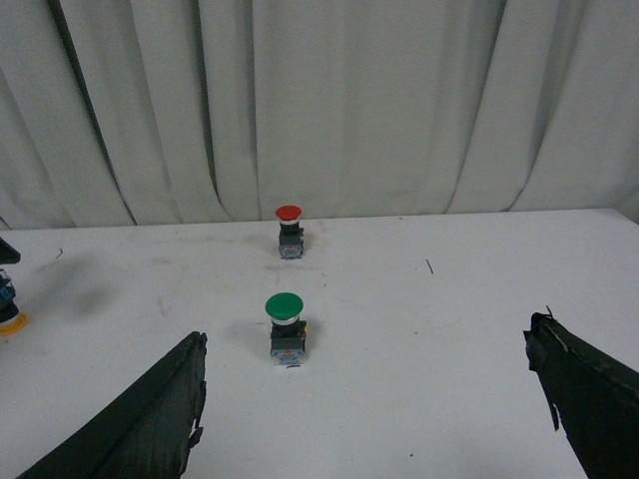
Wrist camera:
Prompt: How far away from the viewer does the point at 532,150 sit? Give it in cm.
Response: Looks like 64.4 centimetres.

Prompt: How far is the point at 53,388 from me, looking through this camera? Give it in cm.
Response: Maybe 41.3 centimetres.

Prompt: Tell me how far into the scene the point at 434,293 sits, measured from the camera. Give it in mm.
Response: It's roughly 529 millimetres from the lens.

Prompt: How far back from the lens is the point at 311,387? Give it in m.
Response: Somewhere near 0.404 metres.

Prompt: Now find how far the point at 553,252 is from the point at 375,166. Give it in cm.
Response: That's roughly 30.6 centimetres.

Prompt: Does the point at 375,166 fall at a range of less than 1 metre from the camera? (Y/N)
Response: Y

